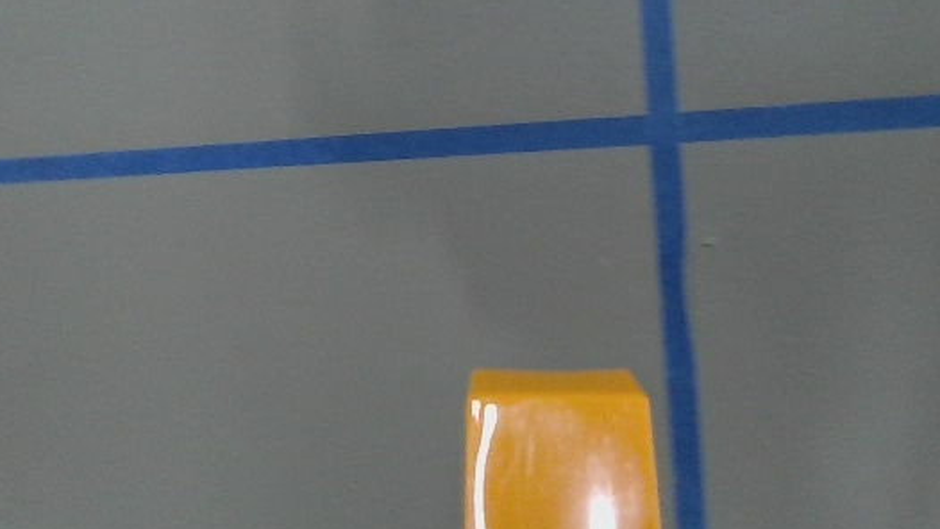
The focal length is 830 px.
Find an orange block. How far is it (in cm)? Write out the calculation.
Position in the image: (563, 510)
Edges: (465, 482), (656, 482)
Size in pixels = 656 − 465 = 191 px
Physical size ≈ 3.3 cm
Depth = focal length × physical size / size in pixels = 830 × 3.3 / 191 = 14.3 cm
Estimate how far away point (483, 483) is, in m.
0.14
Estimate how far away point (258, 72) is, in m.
0.30
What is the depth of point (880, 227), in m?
0.26
